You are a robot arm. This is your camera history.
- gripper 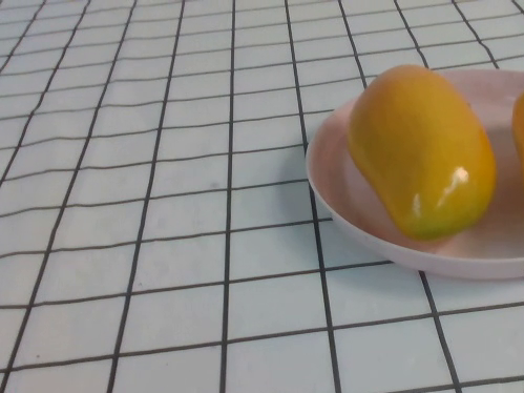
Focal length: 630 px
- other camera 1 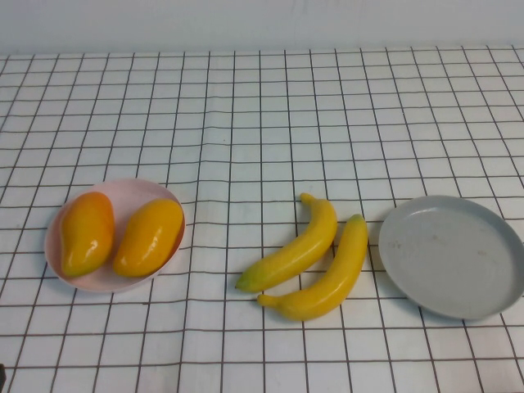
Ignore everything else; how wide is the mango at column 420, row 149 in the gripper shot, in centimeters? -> roughly 6.1 cm
